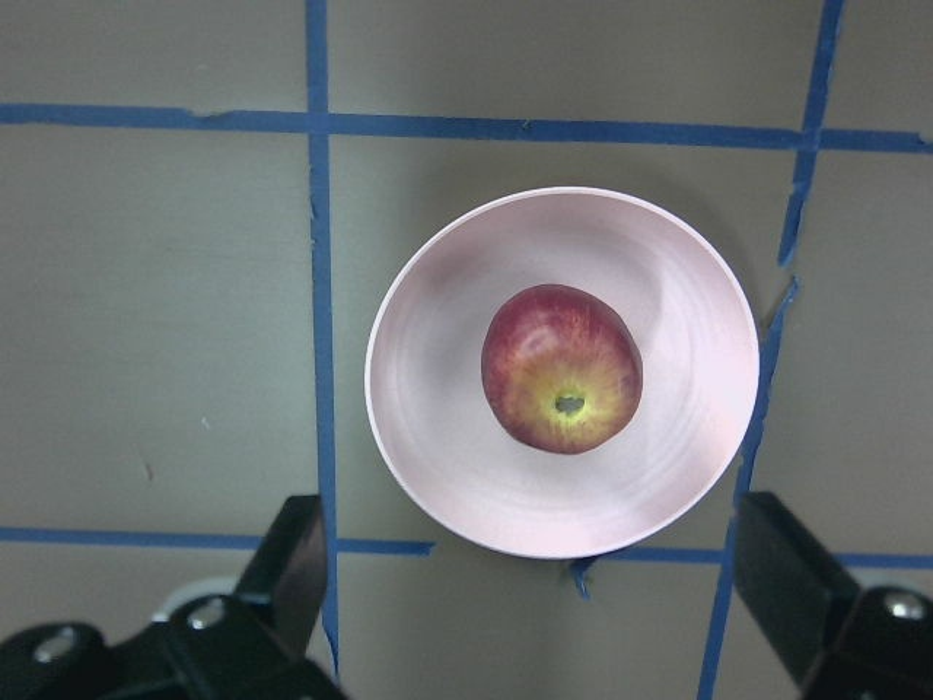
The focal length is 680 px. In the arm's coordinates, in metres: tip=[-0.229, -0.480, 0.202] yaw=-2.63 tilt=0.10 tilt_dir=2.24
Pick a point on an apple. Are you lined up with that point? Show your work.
Apple: at (561, 360)
Where the gripper would land: (507, 340)
Error right in the picture ≈ 0.023 m
Error up in the picture ≈ -0.006 m
Picture right, in the arm's axes = (cos(yaw), sin(yaw)) = (cos(-2.63), sin(-2.63)) = (-0.872, -0.490)
Picture up, in the arm's axes = (-sin(yaw), cos(yaw)) = (0.490, -0.872)
Move = error right × picture right + error up × picture up = 0.023 × (-0.872, -0.490) + (-0.006) × (0.490, -0.872) = (-0.023, -0.006) m
Target = tip + move = (-0.229, -0.480) + (-0.023, -0.006) = (-0.252, -0.486) m
Distance to move = √((-0.023)² + (-0.006)²) = 0.024 m
Lined up (within 0.02 m)? 0.024 ≥ 0.02, so no
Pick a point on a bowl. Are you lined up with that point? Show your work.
Bowl: at (519, 499)
Where the gripper would land: (507, 340)
Error right in the picture ≈ 0.009 m
Error up in the picture ≈ -0.109 m
Picture right, in the arm's axes = (cos(yaw), sin(yaw)) = (cos(-2.63), sin(-2.63)) = (-0.872, -0.490)
Picture up, in the arm's axes = (-sin(yaw), cos(yaw)) = (0.490, -0.872)
Move = error right × picture right + error up × picture up = 0.009 × (-0.872, -0.490) + (-0.109) × (0.490, -0.872) = (-0.061, 0.091) m
Target = tip + move = (-0.229, -0.480) + (-0.061, 0.091) = (-0.290, -0.389) m
Distance to move = √((-0.061)² + 0.091²) = 0.110 m
Lined up (within 0.02 m)? 0.110 ≥ 0.02, so no
